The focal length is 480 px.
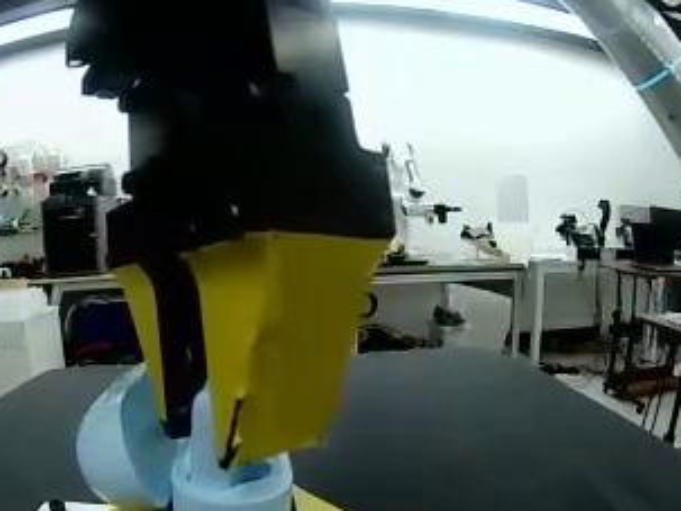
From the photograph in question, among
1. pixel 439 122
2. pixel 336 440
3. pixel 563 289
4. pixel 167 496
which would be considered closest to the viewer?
pixel 167 496

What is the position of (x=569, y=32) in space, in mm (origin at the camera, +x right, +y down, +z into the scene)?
(1976, -1852, 3307)

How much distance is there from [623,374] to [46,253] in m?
3.459

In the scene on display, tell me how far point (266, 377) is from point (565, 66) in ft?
13.778

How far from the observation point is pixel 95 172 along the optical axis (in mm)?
2542

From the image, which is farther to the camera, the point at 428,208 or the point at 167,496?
the point at 428,208

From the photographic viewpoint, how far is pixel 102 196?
251.5cm

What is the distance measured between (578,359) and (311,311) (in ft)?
12.059

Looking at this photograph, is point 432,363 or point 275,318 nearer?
point 275,318

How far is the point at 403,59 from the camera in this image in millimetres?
3212

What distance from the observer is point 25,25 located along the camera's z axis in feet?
7.815

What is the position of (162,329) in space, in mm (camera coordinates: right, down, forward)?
(-33, 14, 84)

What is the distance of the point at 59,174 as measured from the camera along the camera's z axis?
2534 mm

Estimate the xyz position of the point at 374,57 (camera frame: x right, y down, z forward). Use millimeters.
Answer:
(289, -1401, 3179)

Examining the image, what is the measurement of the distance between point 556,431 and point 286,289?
425 millimetres

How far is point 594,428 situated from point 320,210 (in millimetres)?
444

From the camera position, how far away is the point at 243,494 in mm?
77

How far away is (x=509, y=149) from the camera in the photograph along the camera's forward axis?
3318 millimetres

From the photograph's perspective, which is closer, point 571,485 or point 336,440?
point 571,485

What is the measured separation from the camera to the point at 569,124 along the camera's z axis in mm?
3412

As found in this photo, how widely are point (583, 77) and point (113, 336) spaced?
4069 millimetres

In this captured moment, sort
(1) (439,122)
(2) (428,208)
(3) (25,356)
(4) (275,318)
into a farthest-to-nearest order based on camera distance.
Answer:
(1) (439,122) > (2) (428,208) > (3) (25,356) > (4) (275,318)

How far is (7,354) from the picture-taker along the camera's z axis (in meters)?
1.709
